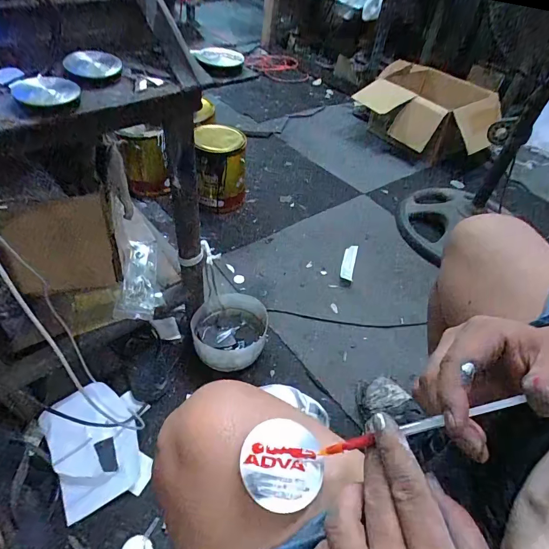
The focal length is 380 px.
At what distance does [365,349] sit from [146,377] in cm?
47.7

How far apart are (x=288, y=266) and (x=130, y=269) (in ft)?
1.387

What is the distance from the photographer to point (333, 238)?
1.139 metres

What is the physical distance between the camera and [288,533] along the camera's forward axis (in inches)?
9.78

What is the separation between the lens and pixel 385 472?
0.224 m

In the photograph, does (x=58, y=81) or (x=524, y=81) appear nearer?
(x=58, y=81)

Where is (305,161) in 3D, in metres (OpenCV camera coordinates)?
(0.109, -0.395, 1.332)

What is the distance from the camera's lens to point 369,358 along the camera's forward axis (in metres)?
0.847

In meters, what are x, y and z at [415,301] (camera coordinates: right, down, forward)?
(0.367, 0.069, 0.982)

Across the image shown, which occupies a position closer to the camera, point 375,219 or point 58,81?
point 58,81

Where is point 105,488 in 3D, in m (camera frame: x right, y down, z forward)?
(-0.274, 0.346, 0.610)

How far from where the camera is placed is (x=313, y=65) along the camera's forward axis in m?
1.871

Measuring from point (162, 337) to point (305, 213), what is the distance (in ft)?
2.152

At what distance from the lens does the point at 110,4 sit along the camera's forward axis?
0.398 m

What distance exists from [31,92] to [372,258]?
3.069 feet

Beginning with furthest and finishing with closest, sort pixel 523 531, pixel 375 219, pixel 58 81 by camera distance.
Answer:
pixel 375 219 > pixel 58 81 > pixel 523 531

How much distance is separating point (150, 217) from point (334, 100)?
4.584ft

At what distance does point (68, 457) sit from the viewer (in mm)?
624

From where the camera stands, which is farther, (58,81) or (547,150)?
(547,150)

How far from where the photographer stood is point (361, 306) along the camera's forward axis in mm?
965

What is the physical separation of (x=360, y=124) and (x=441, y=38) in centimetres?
70.9

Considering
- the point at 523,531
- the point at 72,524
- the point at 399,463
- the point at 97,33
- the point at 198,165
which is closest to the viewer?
the point at 399,463

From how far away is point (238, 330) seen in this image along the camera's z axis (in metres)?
0.830
